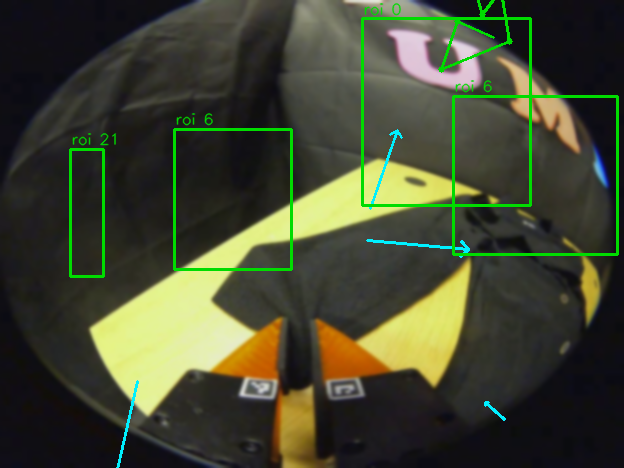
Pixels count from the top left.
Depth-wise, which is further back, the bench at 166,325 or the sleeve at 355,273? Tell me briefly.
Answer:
The sleeve, I'd say.
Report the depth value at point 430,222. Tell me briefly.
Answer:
That's 0.257 m.
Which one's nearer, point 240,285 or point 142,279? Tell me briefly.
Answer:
Point 240,285 is in front.
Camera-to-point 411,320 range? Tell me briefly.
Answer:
It's 0.141 m away.
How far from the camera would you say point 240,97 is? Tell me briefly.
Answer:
The camera is 0.474 m from point 240,97.
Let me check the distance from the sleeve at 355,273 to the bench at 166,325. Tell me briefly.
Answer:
About 0.170 m apart.
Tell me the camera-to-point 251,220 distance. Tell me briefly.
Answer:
It's about 0.719 m away.
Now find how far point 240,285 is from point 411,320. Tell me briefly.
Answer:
0.146 m
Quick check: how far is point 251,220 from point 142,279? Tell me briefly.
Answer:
That's roughly 0.441 m.
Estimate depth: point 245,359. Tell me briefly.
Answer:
Roughly 0.080 m.
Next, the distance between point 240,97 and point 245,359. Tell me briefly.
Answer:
Approximately 0.700 m.
